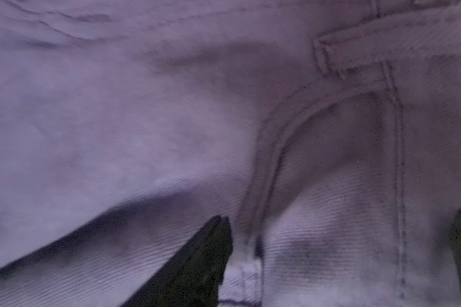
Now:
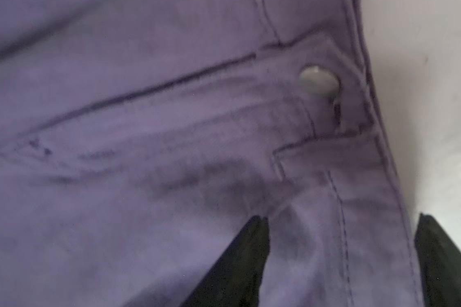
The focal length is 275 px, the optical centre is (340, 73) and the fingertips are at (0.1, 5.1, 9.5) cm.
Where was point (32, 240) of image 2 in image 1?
[1, 115]
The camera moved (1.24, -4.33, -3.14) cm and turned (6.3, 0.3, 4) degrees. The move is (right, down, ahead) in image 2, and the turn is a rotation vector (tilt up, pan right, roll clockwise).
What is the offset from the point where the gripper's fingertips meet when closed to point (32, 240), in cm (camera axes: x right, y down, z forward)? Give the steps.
Match in image 1: (1, 115)
Lens distortion: small, but non-square pixels can throw off triangulation
Depth ≈ 14.6 cm
Right of the camera ≈ -16.4 cm
Down from the camera ≈ 8.3 cm
From the fingertips = (right, down, depth) - fingertips = (-16.4, 8.3, 14.6) - (0.1, 5.1, 9.5) = (-16.5, 3.2, 5.1) cm
Would closing now pinch that exact spot? no
